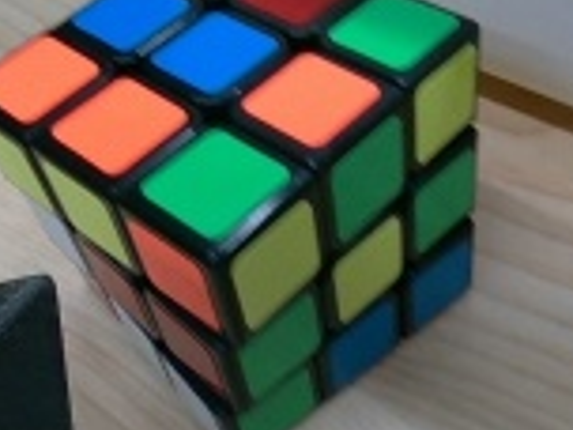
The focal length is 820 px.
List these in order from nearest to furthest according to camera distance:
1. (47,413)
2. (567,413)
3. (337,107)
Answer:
(47,413) < (337,107) < (567,413)

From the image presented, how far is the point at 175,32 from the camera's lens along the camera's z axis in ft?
0.423

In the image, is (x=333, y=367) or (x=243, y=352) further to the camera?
(x=333, y=367)

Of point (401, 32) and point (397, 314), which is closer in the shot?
point (401, 32)

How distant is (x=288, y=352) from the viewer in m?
0.122

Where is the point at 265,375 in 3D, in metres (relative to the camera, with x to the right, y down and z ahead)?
(-0.003, 0.024, 0.121)

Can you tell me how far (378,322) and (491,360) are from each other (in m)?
0.024

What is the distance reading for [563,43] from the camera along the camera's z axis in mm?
161

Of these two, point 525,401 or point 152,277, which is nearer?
point 152,277

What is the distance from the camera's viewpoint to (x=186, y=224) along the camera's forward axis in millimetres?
102

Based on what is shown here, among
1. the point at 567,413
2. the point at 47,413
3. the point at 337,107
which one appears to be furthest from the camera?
the point at 567,413

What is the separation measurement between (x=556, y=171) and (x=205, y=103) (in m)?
0.090

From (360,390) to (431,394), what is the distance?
0.042 ft

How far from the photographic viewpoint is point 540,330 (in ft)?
0.489

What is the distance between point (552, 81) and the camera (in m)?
0.170

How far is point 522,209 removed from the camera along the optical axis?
0.169 metres

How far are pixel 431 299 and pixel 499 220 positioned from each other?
0.101 ft

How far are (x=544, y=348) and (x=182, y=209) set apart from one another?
0.077 m

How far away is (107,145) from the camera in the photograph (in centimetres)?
11.4

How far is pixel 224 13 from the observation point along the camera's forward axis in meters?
0.130

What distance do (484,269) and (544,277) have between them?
1.2 cm

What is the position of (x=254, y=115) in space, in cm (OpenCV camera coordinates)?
(-0.4, -1.3, 11.3)

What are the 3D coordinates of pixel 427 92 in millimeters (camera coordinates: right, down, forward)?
(20, -17, 117)
